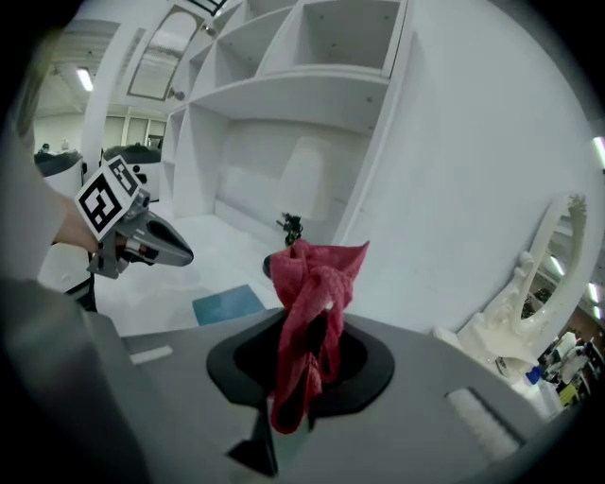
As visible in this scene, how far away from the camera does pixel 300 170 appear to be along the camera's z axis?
0.919 feet

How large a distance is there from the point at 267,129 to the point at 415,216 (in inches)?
24.58

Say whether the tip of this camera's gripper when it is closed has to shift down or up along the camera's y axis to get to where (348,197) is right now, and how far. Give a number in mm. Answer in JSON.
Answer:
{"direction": "up", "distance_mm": 187}

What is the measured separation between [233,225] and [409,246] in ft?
2.376

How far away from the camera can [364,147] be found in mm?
372

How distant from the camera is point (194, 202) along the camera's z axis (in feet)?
1.882

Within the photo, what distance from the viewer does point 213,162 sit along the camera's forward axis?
0.560 m

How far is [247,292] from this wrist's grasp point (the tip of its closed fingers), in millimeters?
284

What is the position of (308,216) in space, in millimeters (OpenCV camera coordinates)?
(8, -49, 301)

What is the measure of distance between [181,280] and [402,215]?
0.641 meters

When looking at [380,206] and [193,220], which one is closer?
[380,206]

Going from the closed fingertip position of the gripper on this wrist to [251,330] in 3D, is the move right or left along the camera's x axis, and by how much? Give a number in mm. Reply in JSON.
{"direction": "left", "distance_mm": 22}

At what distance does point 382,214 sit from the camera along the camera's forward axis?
40.5cm

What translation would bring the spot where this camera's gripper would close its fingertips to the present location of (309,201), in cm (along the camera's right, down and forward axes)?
(1.7, -13.1, 18.6)

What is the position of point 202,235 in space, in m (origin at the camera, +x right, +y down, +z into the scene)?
(-0.400, -0.012, 0.490)

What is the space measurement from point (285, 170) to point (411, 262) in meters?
0.455

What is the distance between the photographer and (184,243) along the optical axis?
209mm

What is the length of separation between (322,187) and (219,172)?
0.656 metres

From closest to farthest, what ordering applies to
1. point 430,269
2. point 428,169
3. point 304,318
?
point 304,318, point 428,169, point 430,269

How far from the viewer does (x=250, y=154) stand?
54.6 centimetres

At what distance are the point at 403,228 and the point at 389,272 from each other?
152 mm

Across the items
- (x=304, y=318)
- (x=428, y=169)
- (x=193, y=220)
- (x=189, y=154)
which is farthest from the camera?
(x=193, y=220)

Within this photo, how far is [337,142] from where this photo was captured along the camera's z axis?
0.400m

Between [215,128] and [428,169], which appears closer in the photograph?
[428,169]

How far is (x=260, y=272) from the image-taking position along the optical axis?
0.417 m

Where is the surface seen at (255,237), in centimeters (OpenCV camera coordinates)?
(-21.5, -0.5, 60.4)

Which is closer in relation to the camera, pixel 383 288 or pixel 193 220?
pixel 383 288
